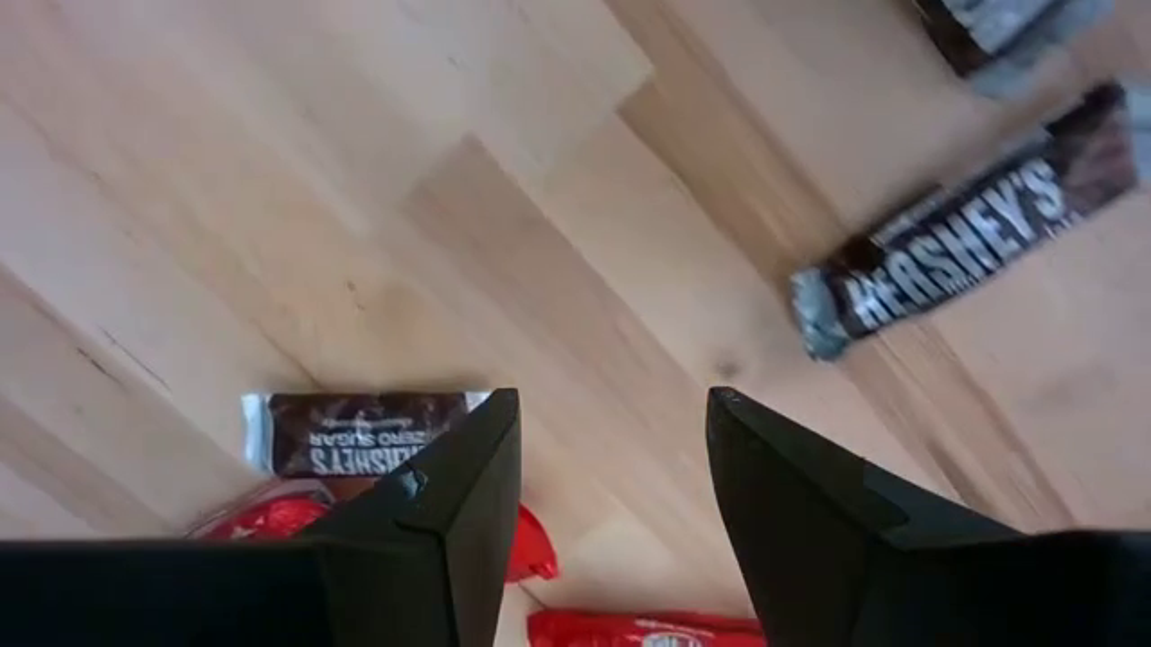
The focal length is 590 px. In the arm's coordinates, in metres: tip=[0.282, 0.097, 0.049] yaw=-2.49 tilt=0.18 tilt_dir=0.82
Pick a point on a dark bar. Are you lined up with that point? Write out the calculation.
Dark bar: at (360, 432)
Going straight down, the gripper lands at: (648, 313)
Error right in the picture ≈ -0.079 m
Error up in the picture ≈ -0.036 m
Picture right, in the arm's axes = (cos(yaw), sin(yaw)) = (cos(-2.49), sin(-2.49)) = (-0.795, -0.606)
Picture up, in the arm's axes = (-sin(yaw), cos(yaw)) = (0.606, -0.795)
Move = error right × picture right + error up × picture up = -0.079 × (-0.795, -0.606) + (-0.036) × (0.606, -0.795) = (0.041, 0.076) m
New position = tip + move = (0.282, 0.097) + (0.041, 0.076) = (0.323, 0.173) m
Distance to move = √(0.041² + 0.076²) = 0.086 m
Lined up (within 0.02 m)? 0.086 ≥ 0.02, so no
